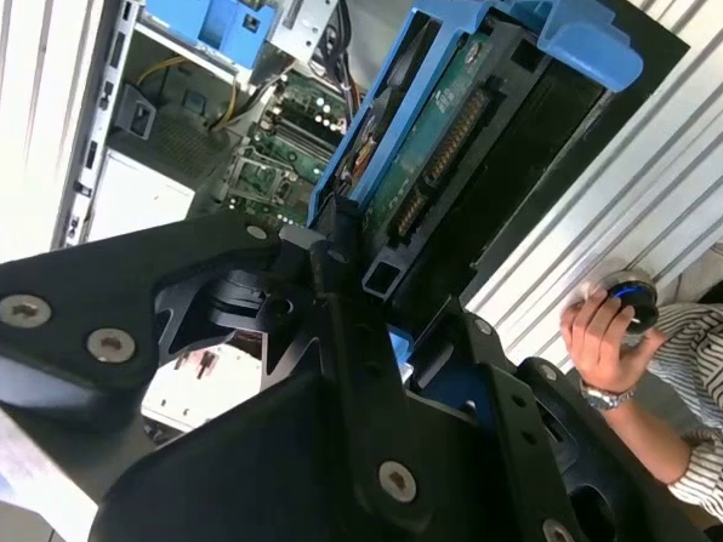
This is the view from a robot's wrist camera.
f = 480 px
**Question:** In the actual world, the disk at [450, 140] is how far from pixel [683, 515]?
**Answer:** 91 mm

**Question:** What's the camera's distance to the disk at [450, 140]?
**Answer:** 114 mm

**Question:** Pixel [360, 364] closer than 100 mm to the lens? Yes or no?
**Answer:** Yes

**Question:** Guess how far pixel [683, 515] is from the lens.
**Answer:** 93 mm

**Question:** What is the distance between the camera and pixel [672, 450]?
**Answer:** 762 mm

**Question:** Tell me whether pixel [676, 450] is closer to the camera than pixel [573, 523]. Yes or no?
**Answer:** No

